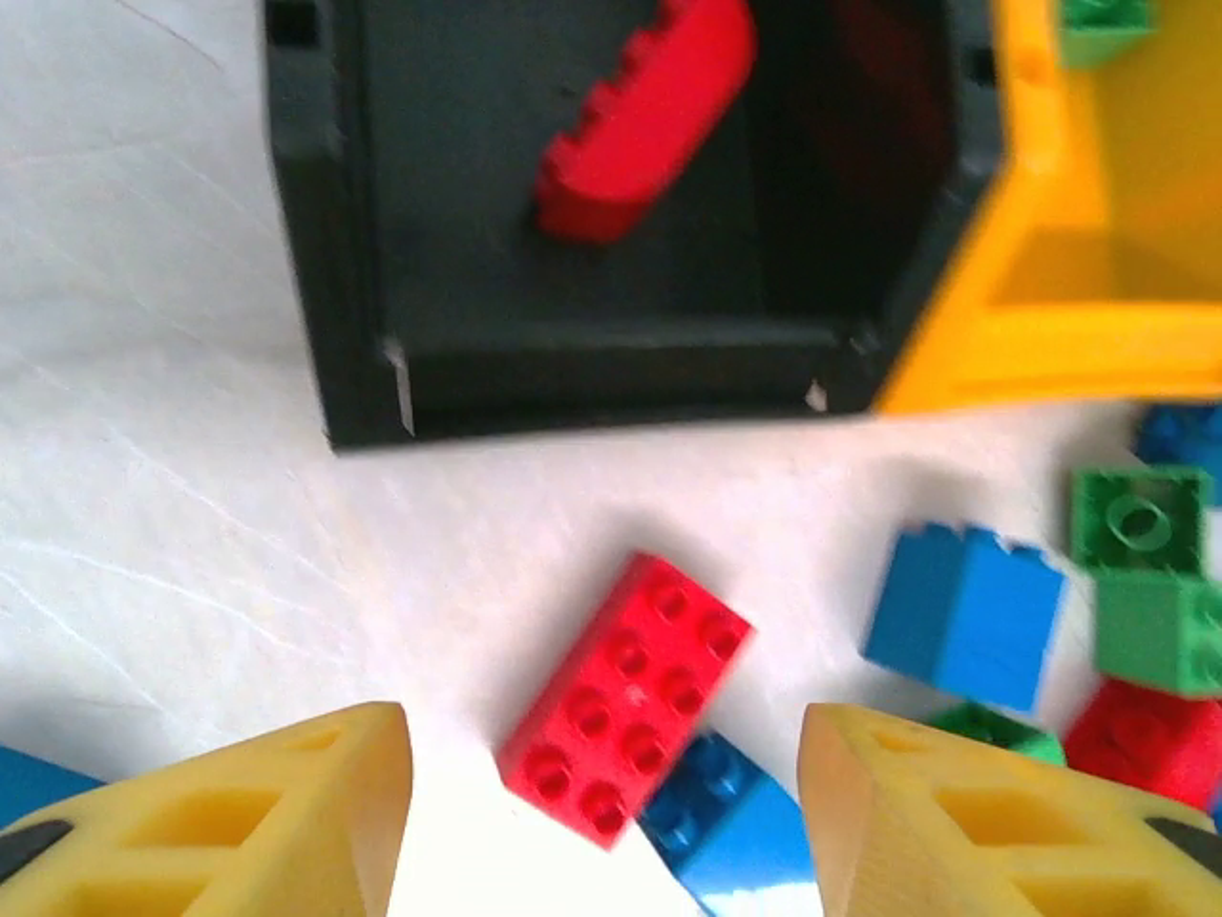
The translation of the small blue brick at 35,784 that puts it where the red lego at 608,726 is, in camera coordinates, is 12 cm to the right, 1 cm up and 1 cm forward.
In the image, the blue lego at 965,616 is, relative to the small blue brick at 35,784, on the right.
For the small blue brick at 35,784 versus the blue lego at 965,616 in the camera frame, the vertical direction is down.
